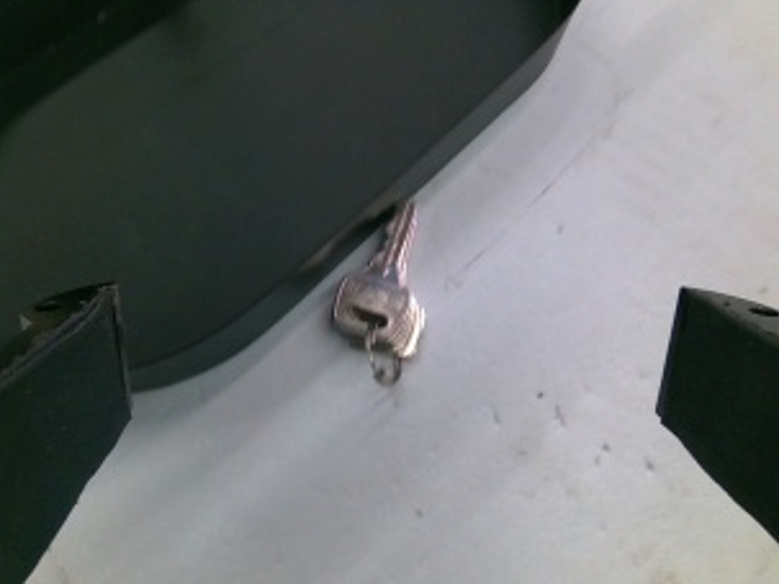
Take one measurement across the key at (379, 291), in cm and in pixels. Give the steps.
Physical span ≈ 2.5 cm
Opposite edges: (335, 296), (410, 289)
Span in the image = sqrt((410 - 335)^2 + (296 - 289)^2) = 75 px
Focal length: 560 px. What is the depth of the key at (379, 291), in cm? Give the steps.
Depth = focal length * physical span / span in the image = 560 * 2.5 / 75 = 18.7 cm
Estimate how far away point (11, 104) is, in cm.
21.7
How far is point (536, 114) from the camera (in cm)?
22.8
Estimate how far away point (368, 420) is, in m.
0.179
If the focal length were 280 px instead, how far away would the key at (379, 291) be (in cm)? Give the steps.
Depth = focal length * physical span / span in the image = 280 * 2.5 / 75 = 9.3 cm
